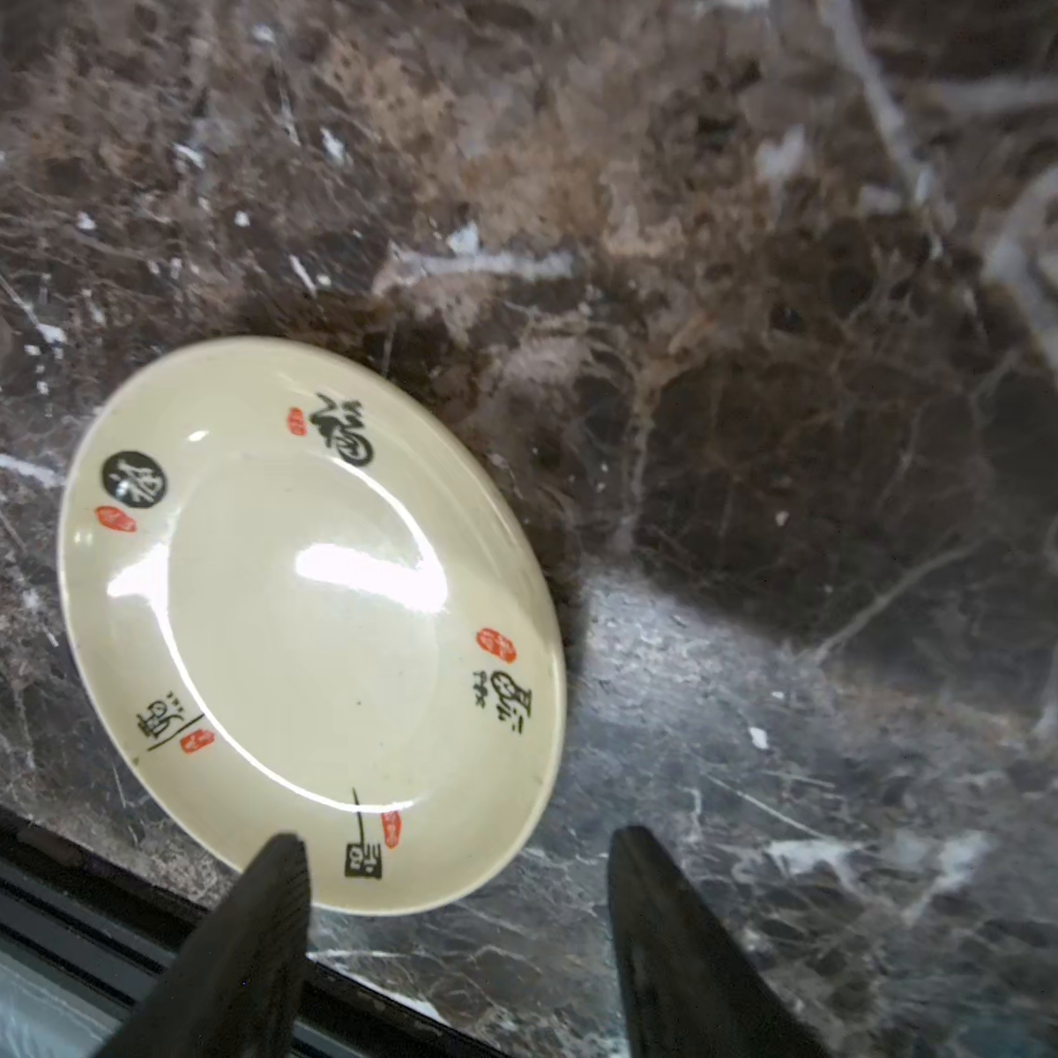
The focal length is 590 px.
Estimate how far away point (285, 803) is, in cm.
18.1
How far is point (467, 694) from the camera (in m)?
0.15
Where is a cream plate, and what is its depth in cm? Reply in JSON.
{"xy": [316, 637], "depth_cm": 16.7}
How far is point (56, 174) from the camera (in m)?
0.16
